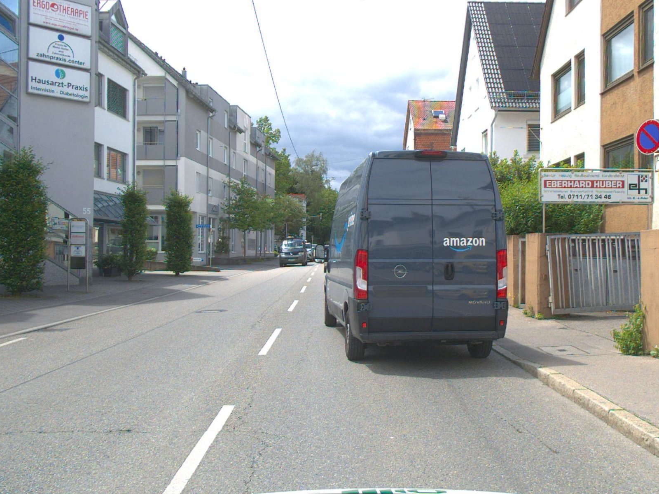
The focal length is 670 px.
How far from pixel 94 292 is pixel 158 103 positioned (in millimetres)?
26890

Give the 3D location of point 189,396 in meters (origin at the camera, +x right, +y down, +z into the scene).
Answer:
(-1.47, 1.49, 7.04)

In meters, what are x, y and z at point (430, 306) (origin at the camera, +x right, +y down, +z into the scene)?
(1.25, 0.70, 8.17)

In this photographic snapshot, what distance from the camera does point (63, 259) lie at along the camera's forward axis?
2294cm

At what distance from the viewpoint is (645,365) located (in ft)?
25.2

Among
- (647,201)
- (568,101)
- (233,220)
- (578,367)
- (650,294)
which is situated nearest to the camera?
(578,367)

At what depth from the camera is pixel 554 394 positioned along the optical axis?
272 inches

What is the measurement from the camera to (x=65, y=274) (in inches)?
897

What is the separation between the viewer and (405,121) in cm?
6283

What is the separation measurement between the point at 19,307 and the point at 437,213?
40.6ft

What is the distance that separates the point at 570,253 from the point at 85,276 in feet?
54.2

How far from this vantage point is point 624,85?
1625 centimetres

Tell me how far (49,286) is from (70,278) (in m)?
0.76

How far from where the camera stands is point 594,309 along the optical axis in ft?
43.8

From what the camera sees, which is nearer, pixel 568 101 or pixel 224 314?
pixel 224 314

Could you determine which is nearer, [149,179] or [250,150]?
[149,179]

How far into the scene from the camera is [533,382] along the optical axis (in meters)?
7.55

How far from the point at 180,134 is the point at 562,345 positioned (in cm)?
3867

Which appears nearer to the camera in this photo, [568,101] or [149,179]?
[568,101]

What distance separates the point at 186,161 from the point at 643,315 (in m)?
39.4

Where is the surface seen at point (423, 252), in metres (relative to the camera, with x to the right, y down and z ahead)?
(1.16, 0.07, 8.17)

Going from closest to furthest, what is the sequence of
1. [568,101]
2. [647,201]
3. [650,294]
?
[650,294] < [647,201] < [568,101]

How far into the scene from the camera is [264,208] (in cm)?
5281
